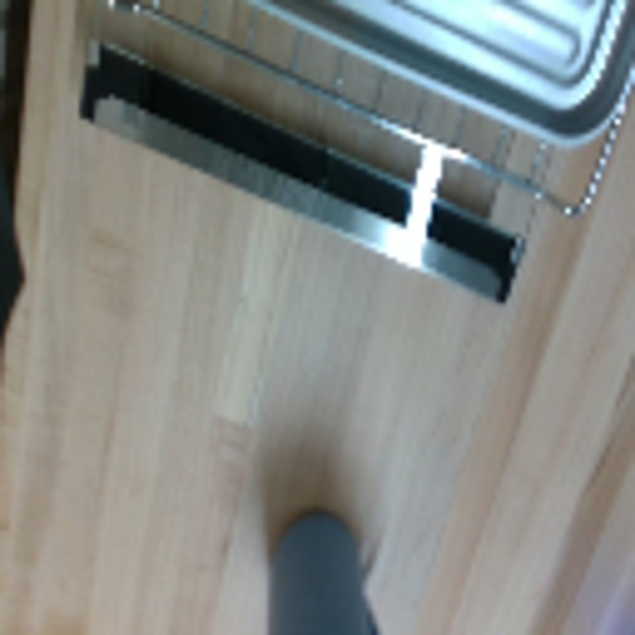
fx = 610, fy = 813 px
**Question:** Range to point (389,285)? In inches, please. Tell me briefly.
**Answer:** Point (389,285) lies at roughly 16.5 inches from the camera.

**Question:** Please identify which of point (369,439) and point (300,215) is nearest the camera. Answer in a sentence.
**Answer:** Looking at point (369,439) and point (300,215), the camera sits closer to point (300,215).

**Question:** If I'm looking through this camera, how far away is point (285,563)? In inches, please. Tell me briefly.
**Answer:** Looking through the camera, point (285,563) is about 17.1 inches away.

**Question:** Compute the depth of point (528,255) in camera coordinates. In inches, please. Tell me briefly.
**Answer:** The depth of point (528,255) is 16.9 inches.

**Question:** Kindly provide the distance between point (369,439) and point (156,280). In inches, please. Tell me briefly.
**Answer:** Straight-line distance, point (369,439) to point (156,280): 7.0 inches.

**Question:** Please verify whether the lens is less than 10 inches from point (458,334). (Y/N)
**Answer:** N.

**Question:** Distance between point (389,285) and point (285,563) please
In inches, please. Tell me briefly.
**Answer:** Point (389,285) and point (285,563) sit about 6.5 inches from each other.

**Question:** Along the viewing direction, how far away is point (156,280)? In inches, please. Tell me briefly.
**Answer:** The camera sees point (156,280) at a depth of 15.2 inches.

